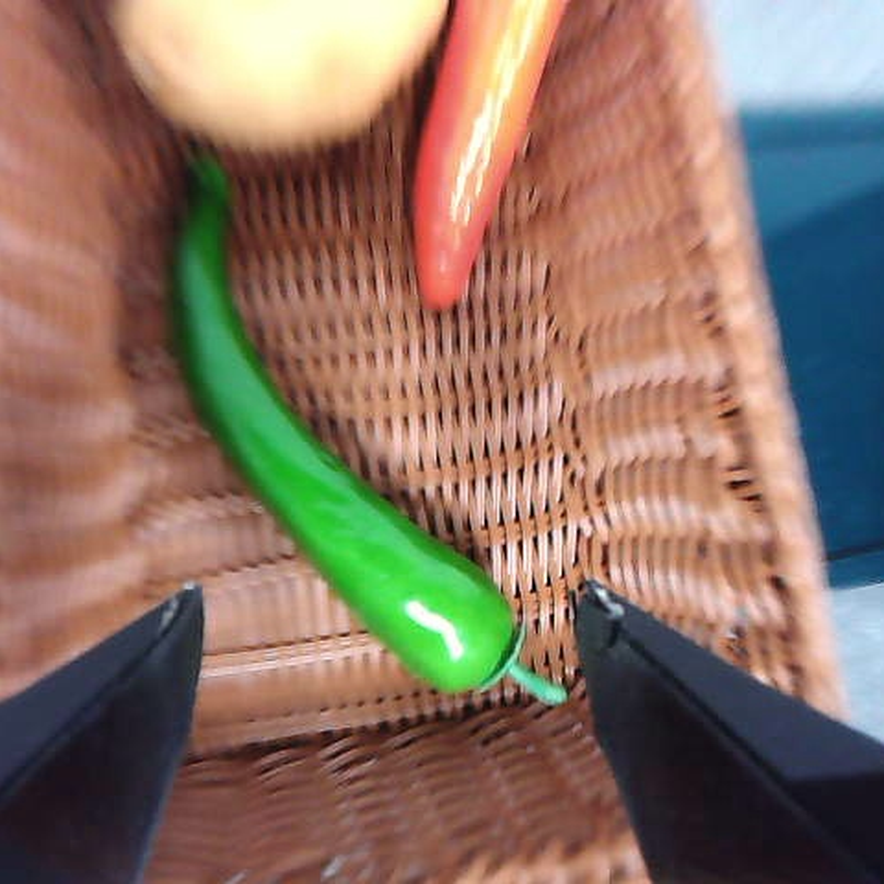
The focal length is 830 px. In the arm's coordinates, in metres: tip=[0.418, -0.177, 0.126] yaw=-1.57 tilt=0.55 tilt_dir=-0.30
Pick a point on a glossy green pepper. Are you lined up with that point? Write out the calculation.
Glossy green pepper: pixel (325, 498)
Where the gripper would land: (336, 601)
Error right in the image: about -0.004 m
Error up in the image: about 0.027 m
Image right, in the arm's axes = (cos(yaw), sin(yaw)) = (cos(-1.57), sin(-1.57)) = (0.001, -1.000)
Image up, in the arm's axes = (-sin(yaw), cos(yaw)) = (1.000, 0.001)
Move = error right * image right + error up * image up = -0.004 * (0.001, -1.000) + 0.027 * (1.000, 0.001) = (0.027, 0.004) m
New position = tip + move = (0.418, -0.177) + (0.027, 0.004) = (0.445, -0.173) m
Distance to move = sqrt(0.027^2 + 0.004^2) = 0.027 m
Lined up (within 0.02 m)? 0.027 >= 0.02, so no
